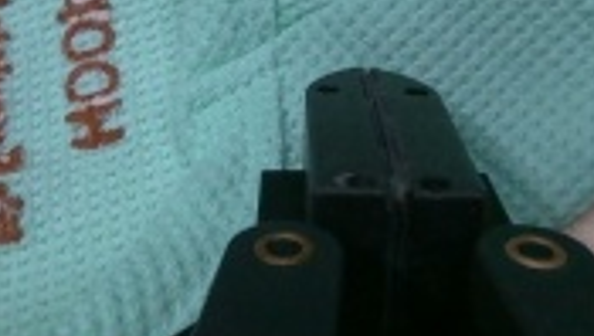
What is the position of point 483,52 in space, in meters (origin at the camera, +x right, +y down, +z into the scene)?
(0.024, -0.015, 0.095)

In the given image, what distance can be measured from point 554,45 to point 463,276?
0.120 feet

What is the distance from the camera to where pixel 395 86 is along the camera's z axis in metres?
0.091

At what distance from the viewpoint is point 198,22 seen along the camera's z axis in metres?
0.102

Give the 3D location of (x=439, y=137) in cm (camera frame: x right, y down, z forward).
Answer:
(1.5, -0.3, 8.1)

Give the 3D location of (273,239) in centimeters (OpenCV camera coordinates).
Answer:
(-0.2, 0.7, 7.1)

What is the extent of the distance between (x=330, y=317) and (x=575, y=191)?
44 millimetres

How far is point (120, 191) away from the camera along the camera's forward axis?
0.097 metres

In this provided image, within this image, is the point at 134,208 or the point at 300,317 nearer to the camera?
the point at 300,317

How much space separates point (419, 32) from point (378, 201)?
0.107 ft

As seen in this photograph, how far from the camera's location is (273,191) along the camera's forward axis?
0.083m

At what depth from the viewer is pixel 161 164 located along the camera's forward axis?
97 millimetres

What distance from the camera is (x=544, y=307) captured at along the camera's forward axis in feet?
0.206

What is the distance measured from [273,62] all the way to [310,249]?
1.39 inches

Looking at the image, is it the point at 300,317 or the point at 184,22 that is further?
the point at 184,22

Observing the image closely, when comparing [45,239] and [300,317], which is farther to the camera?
[45,239]

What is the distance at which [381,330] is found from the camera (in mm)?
77

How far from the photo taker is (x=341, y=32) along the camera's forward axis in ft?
0.319

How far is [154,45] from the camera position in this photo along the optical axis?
105 mm
